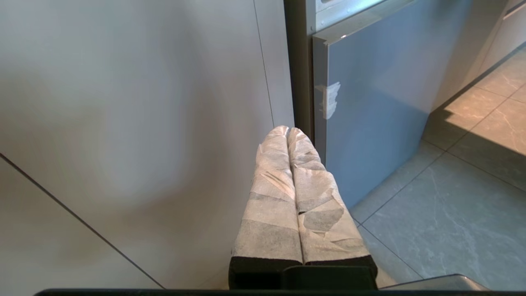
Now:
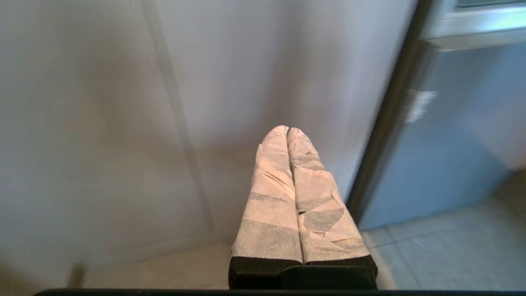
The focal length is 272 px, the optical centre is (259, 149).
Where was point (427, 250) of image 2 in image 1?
[390, 218]
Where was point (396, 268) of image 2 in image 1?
[372, 249]
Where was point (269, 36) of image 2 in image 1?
[139, 92]
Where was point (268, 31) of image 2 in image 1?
[135, 86]
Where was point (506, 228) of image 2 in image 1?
[443, 167]
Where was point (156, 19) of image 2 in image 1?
out of view
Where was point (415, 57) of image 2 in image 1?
[307, 55]
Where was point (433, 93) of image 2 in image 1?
[338, 84]
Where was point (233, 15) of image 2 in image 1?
[79, 85]
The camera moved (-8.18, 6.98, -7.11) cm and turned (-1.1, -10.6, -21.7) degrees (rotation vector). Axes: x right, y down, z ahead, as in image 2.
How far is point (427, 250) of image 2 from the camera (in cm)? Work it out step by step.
Match in image 1: (390, 218)
Lens distortion: small
With the camera's turn undone = (390, 218) rotated by (1.1, 10.6, 21.7) degrees = (417, 277)
Parallax in y = 277 - 250 = 27 px
Pixels from centre = 277 - 149 = 128 px
Depth = (focal length · move down - pixels from centre · move ahead) / parallax = (272 · 6.98 - 128 · (-7.11)) / 27 = (1898.56 - (-910.08)) / 27 = 2808.64 / 27 = 104.0 cm
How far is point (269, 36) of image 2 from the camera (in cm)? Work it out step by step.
Match in image 1: (139, 92)
Lens distortion: small
With the camera's turn undone = (139, 92) rotated by (1.1, 10.6, 21.7) degrees = (222, 60)
Parallax in x = 222 - 269 = -47 px
Pixels from centre = 222 - 259 = -37 px
Depth = (focal length · move right - pixels from centre · move ahead) / parallax = (272 · (-8.18) - (-37) · (-7.11)) / (-47) = (-2224.96 - 263.07) / (-47) = -2488.03 / (-47) = 52.9 cm
